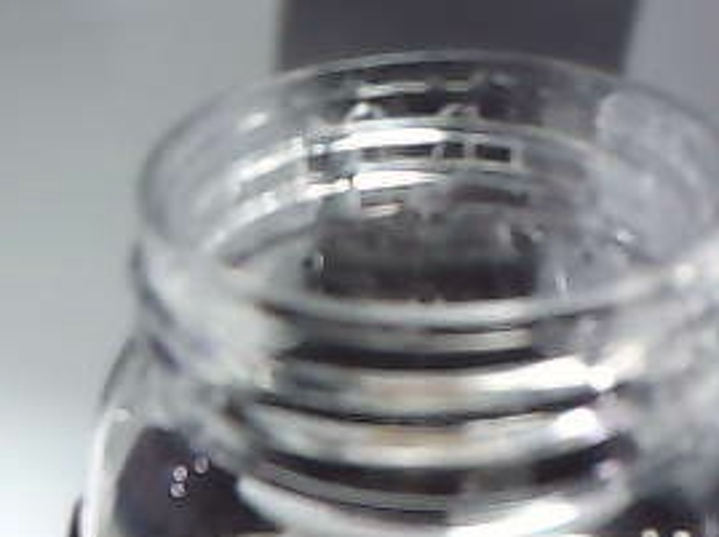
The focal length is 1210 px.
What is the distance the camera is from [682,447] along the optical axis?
0.089 m

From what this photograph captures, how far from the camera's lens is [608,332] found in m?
0.088

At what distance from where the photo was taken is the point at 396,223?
0.107 m

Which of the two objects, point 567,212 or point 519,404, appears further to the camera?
point 567,212

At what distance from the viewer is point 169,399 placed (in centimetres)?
9.3

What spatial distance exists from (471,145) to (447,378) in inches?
1.18

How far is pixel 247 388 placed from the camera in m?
0.089

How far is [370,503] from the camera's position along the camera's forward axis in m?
0.085

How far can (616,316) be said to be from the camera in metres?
0.089

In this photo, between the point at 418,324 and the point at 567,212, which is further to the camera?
the point at 567,212

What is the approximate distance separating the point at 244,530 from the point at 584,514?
0.024 meters

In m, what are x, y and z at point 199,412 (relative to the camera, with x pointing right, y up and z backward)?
(-0.012, -0.011, -0.091)

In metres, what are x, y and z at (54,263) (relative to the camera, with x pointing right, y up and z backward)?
(-0.050, 0.001, -0.204)

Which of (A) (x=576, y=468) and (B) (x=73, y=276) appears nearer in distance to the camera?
(A) (x=576, y=468)

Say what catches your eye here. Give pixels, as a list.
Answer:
- water bottle (445, 418)

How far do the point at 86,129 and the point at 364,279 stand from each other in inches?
3.56

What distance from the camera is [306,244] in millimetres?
105
